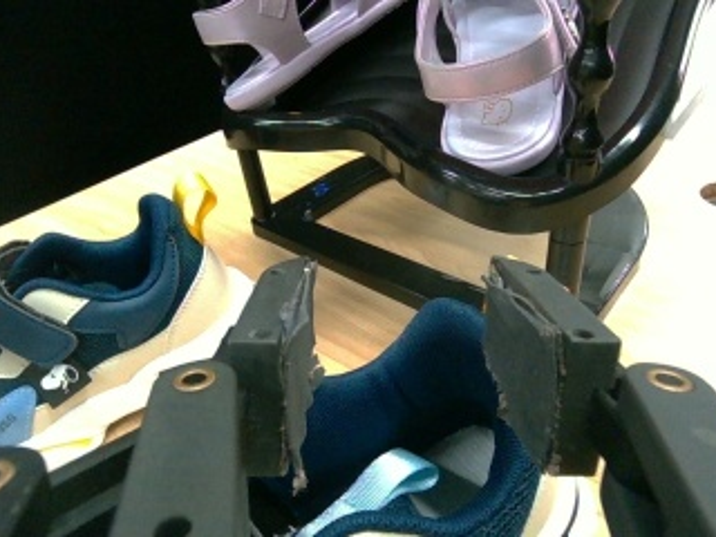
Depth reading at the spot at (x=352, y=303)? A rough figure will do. The spot at (x=352, y=303) sits about 32 centimeters away.
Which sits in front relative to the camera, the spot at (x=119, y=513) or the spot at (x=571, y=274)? The spot at (x=119, y=513) is nearer.
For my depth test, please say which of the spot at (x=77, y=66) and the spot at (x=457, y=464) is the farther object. It would be the spot at (x=77, y=66).
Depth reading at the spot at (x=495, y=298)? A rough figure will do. About 9 centimeters from the camera.
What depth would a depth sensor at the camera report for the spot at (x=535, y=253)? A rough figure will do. The spot at (x=535, y=253) sits about 33 centimeters away.
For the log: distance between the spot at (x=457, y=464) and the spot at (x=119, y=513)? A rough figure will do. Straight line: 16 centimeters.
